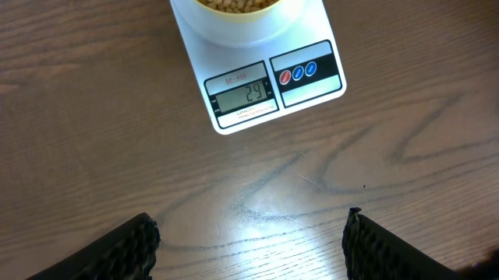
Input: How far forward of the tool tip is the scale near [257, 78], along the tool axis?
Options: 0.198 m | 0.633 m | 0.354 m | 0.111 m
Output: 0.198 m
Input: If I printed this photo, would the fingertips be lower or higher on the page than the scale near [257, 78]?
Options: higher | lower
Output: lower
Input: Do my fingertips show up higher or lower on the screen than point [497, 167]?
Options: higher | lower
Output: lower
